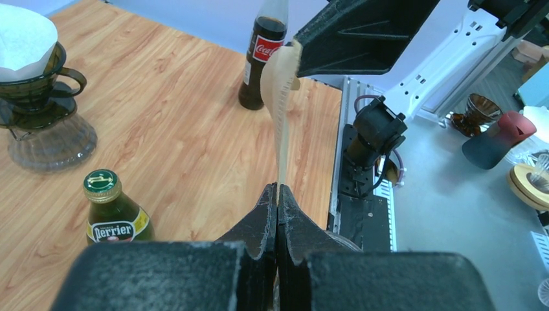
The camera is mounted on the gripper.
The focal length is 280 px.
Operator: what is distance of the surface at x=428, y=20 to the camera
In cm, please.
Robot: 65.5
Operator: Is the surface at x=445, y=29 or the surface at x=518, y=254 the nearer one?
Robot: surface at x=518, y=254
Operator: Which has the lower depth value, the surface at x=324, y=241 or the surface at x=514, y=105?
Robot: surface at x=324, y=241
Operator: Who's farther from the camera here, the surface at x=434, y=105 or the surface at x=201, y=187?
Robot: surface at x=434, y=105
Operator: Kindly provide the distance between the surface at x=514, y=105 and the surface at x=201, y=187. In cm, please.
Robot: 334.0
